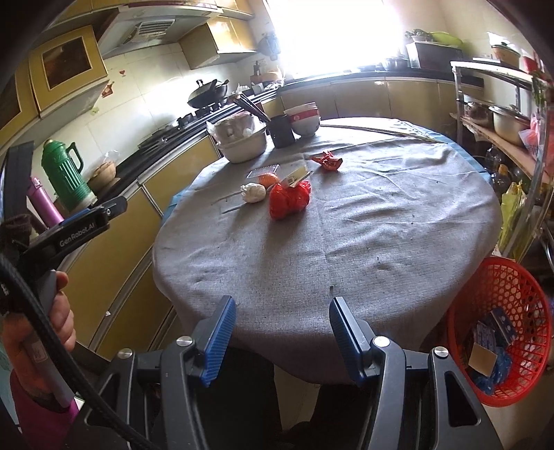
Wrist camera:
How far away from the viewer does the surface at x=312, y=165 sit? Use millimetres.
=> 492
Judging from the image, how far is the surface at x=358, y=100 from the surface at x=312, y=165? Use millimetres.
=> 1298
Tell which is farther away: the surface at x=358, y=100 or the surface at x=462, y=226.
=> surface at x=358, y=100
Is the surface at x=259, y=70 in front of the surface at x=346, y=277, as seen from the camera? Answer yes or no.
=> No.
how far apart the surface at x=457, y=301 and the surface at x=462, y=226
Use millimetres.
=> 114
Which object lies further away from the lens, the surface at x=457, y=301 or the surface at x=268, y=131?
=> surface at x=268, y=131
